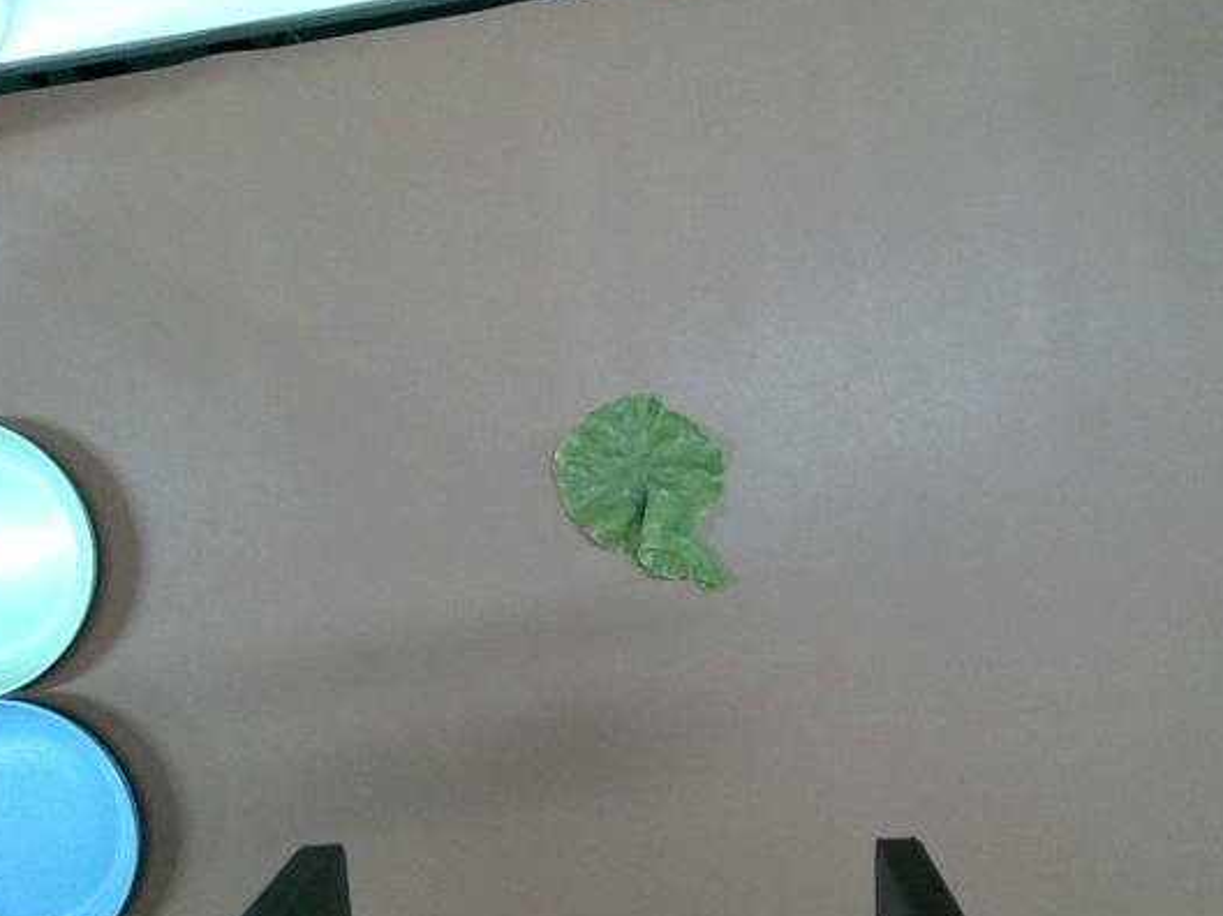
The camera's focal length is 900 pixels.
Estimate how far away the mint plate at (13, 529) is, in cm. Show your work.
Real span ≈ 18.2 cm
Endpoints: (13, 431), (13, 690)
Span in the image = 690 − 431 = 259 px
Distance from the camera = focal length × real span / span in the image = 900 × 18.2 / 259 = 63.2 cm
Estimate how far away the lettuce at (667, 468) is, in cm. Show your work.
Real span ≈ 10.3 cm
Endpoints: (620, 553), (694, 422)
Span in the image = √((694 − 620)² + (553 − 422)²) = 150 px
Distance from the camera = focal length × real span / span in the image = 900 × 10.3 / 150 = 61.8 cm
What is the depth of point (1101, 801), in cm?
61.3
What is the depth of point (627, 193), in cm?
61.0
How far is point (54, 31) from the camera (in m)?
0.615
